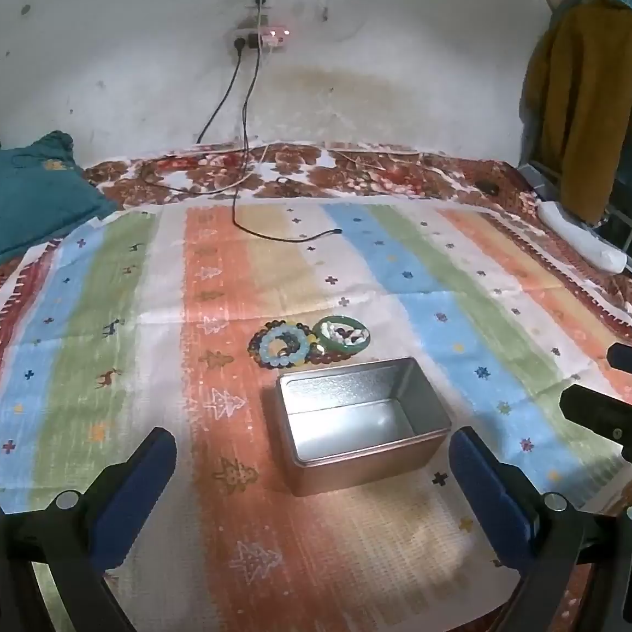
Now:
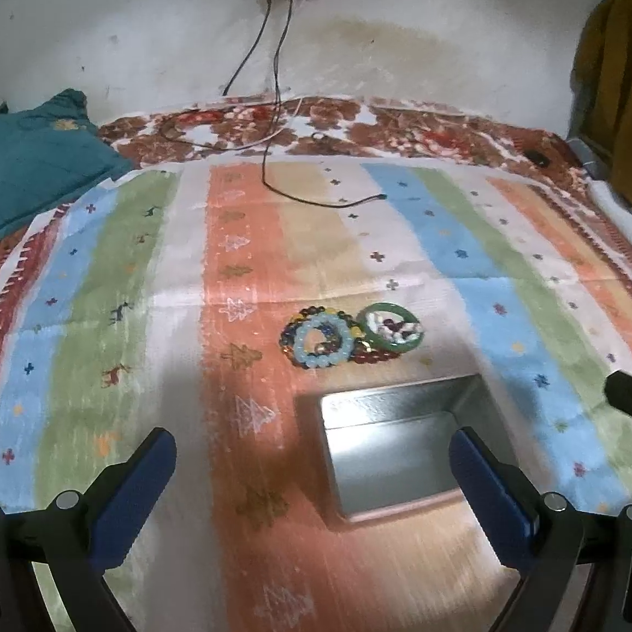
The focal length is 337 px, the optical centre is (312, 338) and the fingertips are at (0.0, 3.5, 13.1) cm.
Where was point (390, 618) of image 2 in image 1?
[354, 571]
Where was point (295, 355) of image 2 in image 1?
[261, 357]
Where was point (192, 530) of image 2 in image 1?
[174, 494]
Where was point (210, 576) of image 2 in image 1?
[189, 534]
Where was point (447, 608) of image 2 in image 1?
[407, 560]
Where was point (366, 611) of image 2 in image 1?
[331, 565]
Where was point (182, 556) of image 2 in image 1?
[166, 517]
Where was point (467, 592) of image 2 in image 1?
[425, 546]
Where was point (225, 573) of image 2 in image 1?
[203, 530]
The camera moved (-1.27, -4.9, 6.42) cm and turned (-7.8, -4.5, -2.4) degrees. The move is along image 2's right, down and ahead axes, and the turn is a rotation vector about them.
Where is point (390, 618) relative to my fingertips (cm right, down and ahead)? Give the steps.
In image 1: (354, 571)
Lens distortion: too large to triangulate
Depth by eye ~ 17.7 cm
Right of the camera ~ 5.7 cm
Down from the camera ~ 20.5 cm
Offset = (right, down, depth) - fingertips = (5.7, 20.5, 17.7) - (0.0, 3.5, 13.1) = (5.7, 17.0, 4.6) cm
Would the fingertips close on that exact spot? no
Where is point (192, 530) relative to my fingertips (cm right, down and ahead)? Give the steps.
In image 1: (174, 494)
Lens distortion: too large to triangulate
Depth by eye ~ 21.3 cm
Right of the camera ~ -9.1 cm
Down from the camera ~ 14.5 cm
Offset = (right, down, depth) - fingertips = (-9.1, 14.5, 21.3) - (0.0, 3.5, 13.1) = (-9.1, 11.0, 8.2) cm
Would the fingertips close on that exact spot? no
